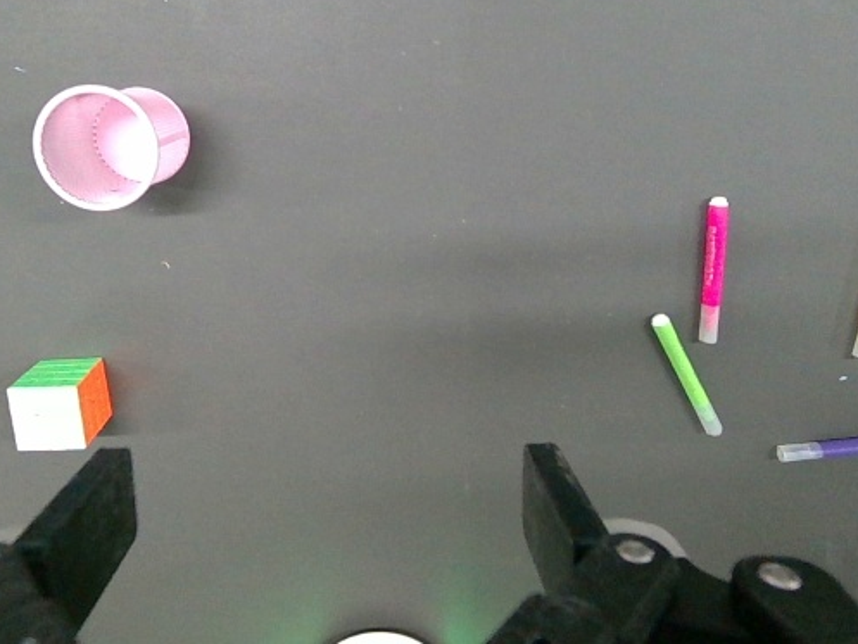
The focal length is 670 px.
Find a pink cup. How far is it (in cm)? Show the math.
Position in the image: (109, 142)
Opposite edges: (33, 147), (189, 147)
Size in the image = 189 - 33 = 156 px
Actual size ~ 11.8 cm
Depth = focal length * actual size / size in the image = 670 * 11.8 / 156 = 50.7 cm
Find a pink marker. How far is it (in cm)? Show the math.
Position in the image: (719, 204)
Opposite edges: (708, 343), (719, 198)
Size in the image = sqrt((719 - 708)**2 + (343 - 198)**2) = 145 px
Actual size ~ 13.3 cm
Depth = focal length * actual size / size in the image = 670 * 13.3 / 145 = 61.5 cm
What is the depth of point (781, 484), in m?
0.646
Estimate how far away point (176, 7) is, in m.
0.546
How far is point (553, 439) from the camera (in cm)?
63.7
